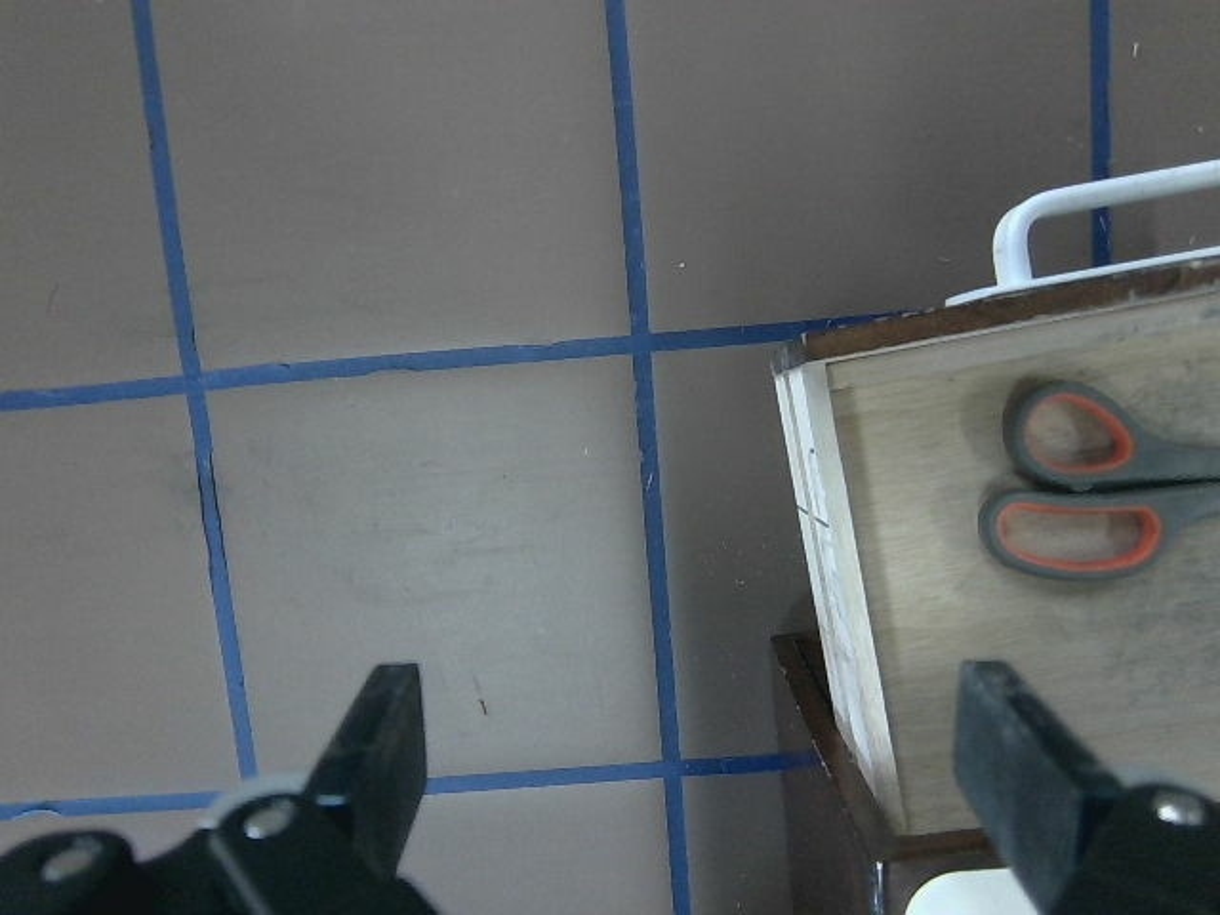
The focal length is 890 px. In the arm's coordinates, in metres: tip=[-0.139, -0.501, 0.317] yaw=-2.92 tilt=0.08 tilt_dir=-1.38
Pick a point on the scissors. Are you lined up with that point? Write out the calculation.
Scissors: at (1133, 487)
Spot straight below the gripper: (659, 452)
Gap right in the image ≈ 0.184 m
Gap up in the image ≈ -0.001 m
Image right, in the arm's axes = (cos(yaw), sin(yaw)) = (cos(-2.92), sin(-2.92)) = (-0.976, -0.220)
Image up, in the arm's axes = (-sin(yaw), cos(yaw)) = (0.220, -0.976)
Move = gap right × image right + gap up × image up = 0.184 × (-0.976, -0.220) + (-0.001) × (0.220, -0.976) = (-0.180, -0.040) m
New position = tip + move = (-0.139, -0.501) + (-0.180, -0.040) = (-0.319, -0.541) m
Distance to move = √((-0.180)² + (-0.040)²) = 0.184 m
Lined up (within 0.02 m)? 0.184 ≥ 0.02, so no
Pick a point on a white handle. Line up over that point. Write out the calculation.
White handle: at (1011, 248)
Spot straight below the gripper: (659, 452)
Gap right in the image ≈ 0.122 m
Gap up in the image ≈ 0.089 m
Image right, in the arm's axes = (cos(yaw), sin(yaw)) = (cos(-2.92), sin(-2.92)) = (-0.976, -0.220)
Image up, in the arm's axes = (-sin(yaw), cos(yaw)) = (0.220, -0.976)
Move = gap right × image right + gap up × image up = 0.122 × (-0.976, -0.220) + 0.089 × (0.220, -0.976) = (-0.099, -0.114) m
New position = tip + move = (-0.139, -0.501) + (-0.099, -0.114) = (-0.238, -0.615) m
Distance to move = √((-0.099)² + (-0.114)²) = 0.151 m
Lined up already (within 0.02 m)? 0.151 ≥ 0.02, so no
